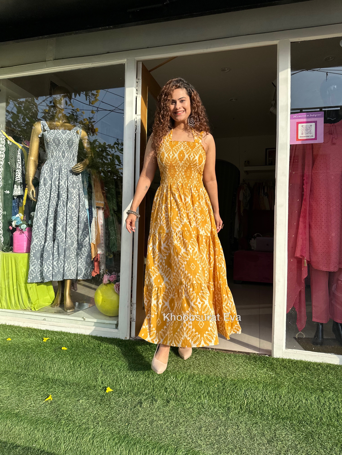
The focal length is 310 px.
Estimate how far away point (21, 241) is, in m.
2.863
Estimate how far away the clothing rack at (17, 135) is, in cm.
293.9
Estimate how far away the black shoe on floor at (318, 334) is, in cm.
215.4
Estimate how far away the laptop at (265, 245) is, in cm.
476.2
